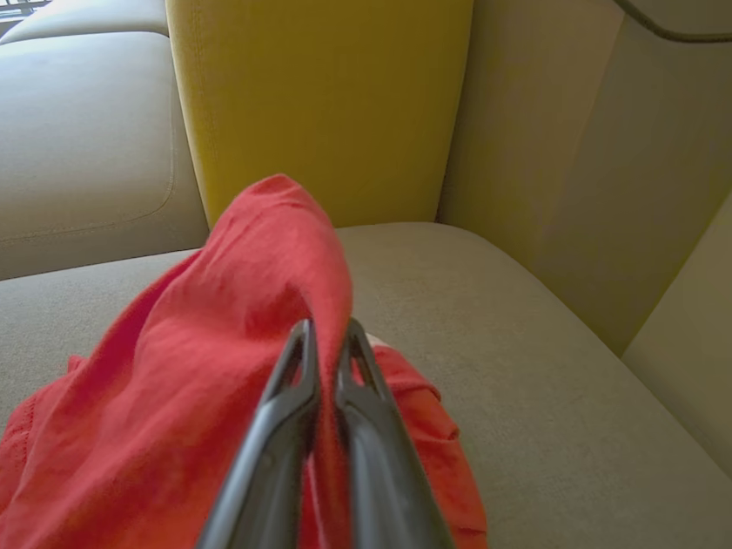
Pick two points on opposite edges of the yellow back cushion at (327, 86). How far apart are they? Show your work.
Actual size ≈ 29.2 cm
Opposite edges: (177, 86), (462, 86)
Size in the image = 462 - 177 = 285 px
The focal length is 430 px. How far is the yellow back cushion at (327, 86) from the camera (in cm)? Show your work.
Depth = focal length * actual size / size in the image = 430 * 29.2 / 285 = 44.1 cm
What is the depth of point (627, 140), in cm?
33.5
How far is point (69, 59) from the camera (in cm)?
101.7
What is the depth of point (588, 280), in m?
0.429
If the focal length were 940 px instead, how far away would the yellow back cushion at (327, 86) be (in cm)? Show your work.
Depth = focal length * actual size / size in the image = 940 * 29.2 / 285 = 96.3 cm
